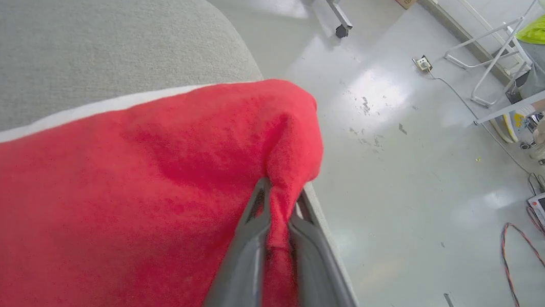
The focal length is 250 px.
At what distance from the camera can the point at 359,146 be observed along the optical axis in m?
1.02

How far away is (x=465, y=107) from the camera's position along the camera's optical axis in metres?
1.74

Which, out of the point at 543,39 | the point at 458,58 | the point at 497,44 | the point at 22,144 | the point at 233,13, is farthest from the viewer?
the point at 497,44

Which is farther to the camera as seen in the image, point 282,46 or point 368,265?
point 282,46

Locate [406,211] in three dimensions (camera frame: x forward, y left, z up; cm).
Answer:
(98.5, -52.6, -22.8)

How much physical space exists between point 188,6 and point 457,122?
70.57 inches

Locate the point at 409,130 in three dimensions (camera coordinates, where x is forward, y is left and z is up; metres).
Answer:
(1.256, -0.677, 0.114)

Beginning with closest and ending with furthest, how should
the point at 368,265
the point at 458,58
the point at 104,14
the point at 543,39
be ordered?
1. the point at 104,14
2. the point at 368,265
3. the point at 543,39
4. the point at 458,58

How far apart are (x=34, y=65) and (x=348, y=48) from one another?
135.5 centimetres

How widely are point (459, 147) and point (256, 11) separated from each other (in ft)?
4.31

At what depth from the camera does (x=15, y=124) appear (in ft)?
0.48

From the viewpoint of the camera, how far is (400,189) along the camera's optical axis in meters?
1.02

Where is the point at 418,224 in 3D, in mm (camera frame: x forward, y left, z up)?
(989, -575, -278)

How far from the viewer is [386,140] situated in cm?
112.1

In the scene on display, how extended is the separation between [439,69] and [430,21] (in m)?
0.74

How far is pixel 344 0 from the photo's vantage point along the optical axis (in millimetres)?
1547

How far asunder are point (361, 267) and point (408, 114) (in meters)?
0.88

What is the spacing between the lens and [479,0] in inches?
90.82

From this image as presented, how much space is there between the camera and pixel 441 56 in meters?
1.97

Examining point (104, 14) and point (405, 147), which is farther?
point (405, 147)

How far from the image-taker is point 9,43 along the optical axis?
168 mm

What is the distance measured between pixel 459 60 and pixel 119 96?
2684 millimetres

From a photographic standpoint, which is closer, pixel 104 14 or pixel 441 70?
pixel 104 14
